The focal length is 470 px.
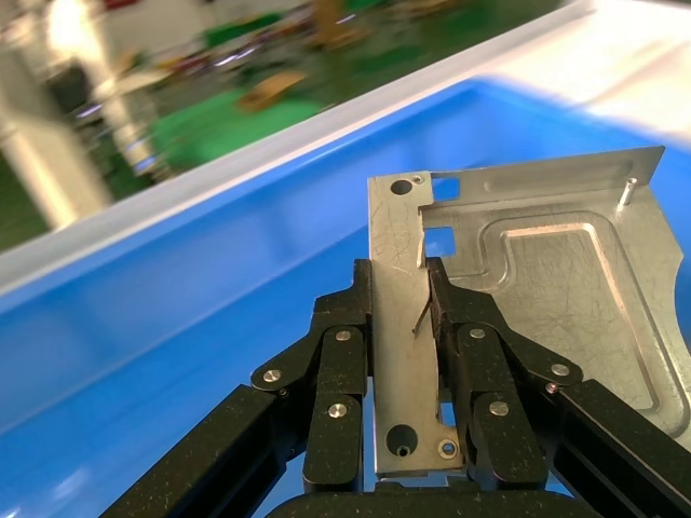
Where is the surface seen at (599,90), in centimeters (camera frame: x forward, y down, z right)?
(51.6, -19.1, 28.7)

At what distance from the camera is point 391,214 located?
0.179m

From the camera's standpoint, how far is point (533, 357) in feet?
0.360

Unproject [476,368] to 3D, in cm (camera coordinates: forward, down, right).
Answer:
(10.6, 2.5, 3.0)

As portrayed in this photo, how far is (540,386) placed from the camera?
0.340ft

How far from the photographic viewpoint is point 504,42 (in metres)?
0.640

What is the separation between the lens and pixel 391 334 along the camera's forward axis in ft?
0.490

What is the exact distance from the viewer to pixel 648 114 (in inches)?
18.32

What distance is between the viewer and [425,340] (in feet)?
0.480

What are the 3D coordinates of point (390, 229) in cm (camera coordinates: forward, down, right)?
(17.5, -1.1, 1.7)

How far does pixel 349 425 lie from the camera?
0.303ft

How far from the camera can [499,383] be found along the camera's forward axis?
0.330ft
